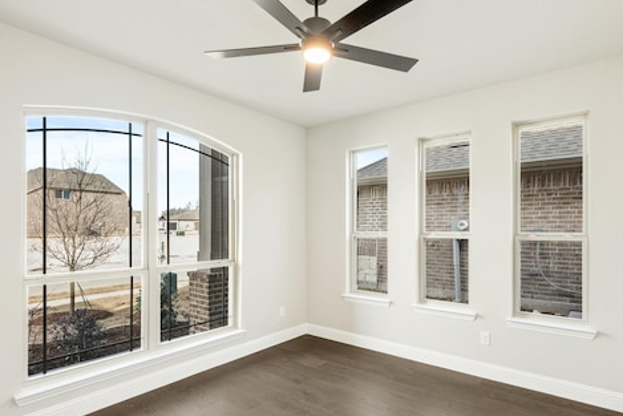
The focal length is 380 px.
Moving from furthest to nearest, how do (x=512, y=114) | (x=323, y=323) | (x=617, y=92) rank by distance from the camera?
(x=323, y=323) > (x=512, y=114) > (x=617, y=92)

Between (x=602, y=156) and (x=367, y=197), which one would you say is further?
(x=367, y=197)

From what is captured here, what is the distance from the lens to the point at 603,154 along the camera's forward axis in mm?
2849

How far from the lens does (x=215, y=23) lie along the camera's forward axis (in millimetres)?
2570

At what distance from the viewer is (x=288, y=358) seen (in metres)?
3.99

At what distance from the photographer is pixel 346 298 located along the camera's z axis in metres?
4.48

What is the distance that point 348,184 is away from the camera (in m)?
4.60

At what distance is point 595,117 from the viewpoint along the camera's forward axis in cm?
290

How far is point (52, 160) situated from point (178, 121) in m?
1.05

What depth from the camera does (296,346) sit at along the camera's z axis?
172 inches

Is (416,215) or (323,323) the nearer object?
(416,215)

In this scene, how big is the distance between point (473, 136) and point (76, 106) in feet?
11.0

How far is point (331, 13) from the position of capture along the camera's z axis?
94.1 inches

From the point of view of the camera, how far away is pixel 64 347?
3.00 metres

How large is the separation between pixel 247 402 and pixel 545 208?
9.91 ft

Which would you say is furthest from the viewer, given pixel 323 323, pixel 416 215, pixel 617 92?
pixel 323 323

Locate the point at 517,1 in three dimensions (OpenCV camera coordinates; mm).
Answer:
(1211, -1202, 2204)

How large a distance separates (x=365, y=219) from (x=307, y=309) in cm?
143

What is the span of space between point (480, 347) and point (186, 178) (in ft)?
10.7

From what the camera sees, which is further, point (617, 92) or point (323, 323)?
point (323, 323)

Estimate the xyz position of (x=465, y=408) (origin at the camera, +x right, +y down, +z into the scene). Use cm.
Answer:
(121, 157, 281)

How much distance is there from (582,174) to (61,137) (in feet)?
13.7

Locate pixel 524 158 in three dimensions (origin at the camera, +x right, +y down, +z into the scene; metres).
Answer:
(1.95, -0.44, 3.36)
